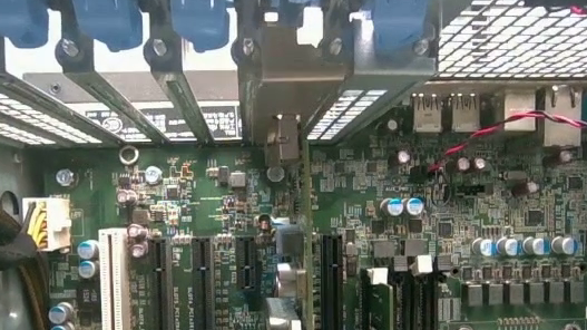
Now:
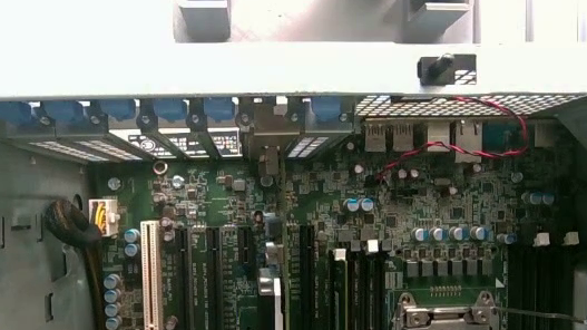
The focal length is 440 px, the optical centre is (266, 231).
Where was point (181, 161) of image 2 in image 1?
[157, 146]
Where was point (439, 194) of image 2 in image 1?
[510, 192]
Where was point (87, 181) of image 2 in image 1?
[27, 173]
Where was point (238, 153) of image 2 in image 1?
[237, 135]
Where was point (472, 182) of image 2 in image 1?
[554, 176]
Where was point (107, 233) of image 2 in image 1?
[50, 246]
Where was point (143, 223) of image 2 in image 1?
[102, 232]
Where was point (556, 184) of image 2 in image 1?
out of view
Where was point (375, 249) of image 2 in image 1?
[429, 268]
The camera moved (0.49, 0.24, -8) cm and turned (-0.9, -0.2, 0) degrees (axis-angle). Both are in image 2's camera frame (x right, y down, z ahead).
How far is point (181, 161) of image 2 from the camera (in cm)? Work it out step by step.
Same point in image 1: (157, 146)
Lens distortion: small
Without the rotation = (157, 146) rotated by (0.9, 0.2, 0) degrees = (158, 139)
Parallax in x = 158 − 181 = -23 px
Pixels from centre = 158 − 266 = -108 px
Depth = (focal length × move right − pixels from centre × move ahead) ÷ parallax = (440 × 0.49 − (-108) × (-8)) ÷ (-23) = (215.6 − 864) ÷ (-23) = -648.4 ÷ (-23) = 28.2 cm
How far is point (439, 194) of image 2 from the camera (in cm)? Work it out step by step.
Same point in image 1: (510, 192)
Lens distortion: small
Without the rotation = (510, 192) rotated by (0.9, 0.2, 0) degrees = (512, 185)
Parallax in x = 512 − 439 = 73 px
Pixels from centre = 512 − 266 = 246 px
Depth = (focal length × move right − pixels from centre × move ahead) ÷ parallax = (440 × 0.49 − 246 × (-8)) ÷ 73 = (215.6 − (-1968)) ÷ 73 = 2183.6 ÷ 73 = 29.9 cm
